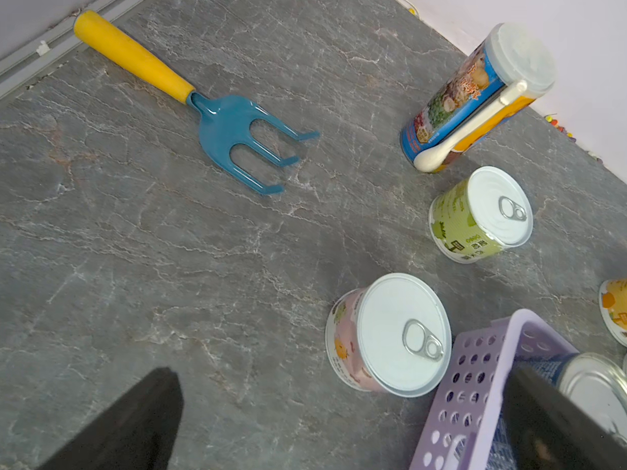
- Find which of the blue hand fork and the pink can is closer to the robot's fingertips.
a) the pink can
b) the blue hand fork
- a) the pink can
